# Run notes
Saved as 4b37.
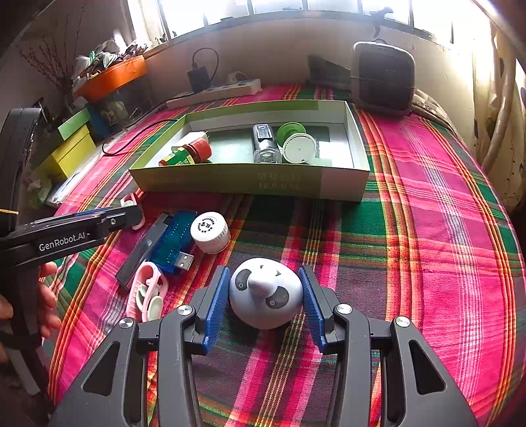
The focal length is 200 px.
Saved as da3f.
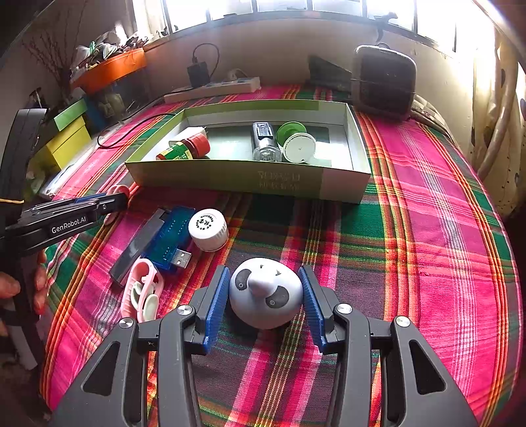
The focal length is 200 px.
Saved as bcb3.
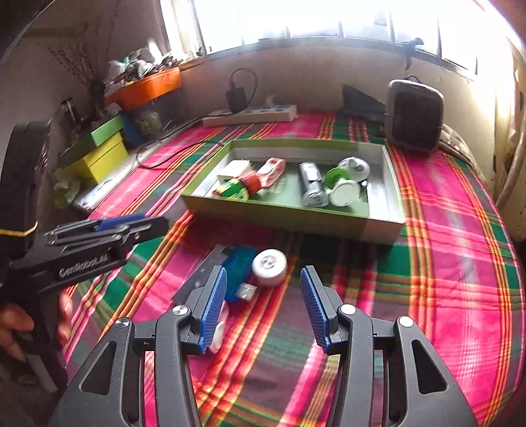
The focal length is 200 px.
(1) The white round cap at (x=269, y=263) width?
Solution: 29 mm.
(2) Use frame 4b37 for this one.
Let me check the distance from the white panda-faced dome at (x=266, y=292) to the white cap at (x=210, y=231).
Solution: 61 mm.
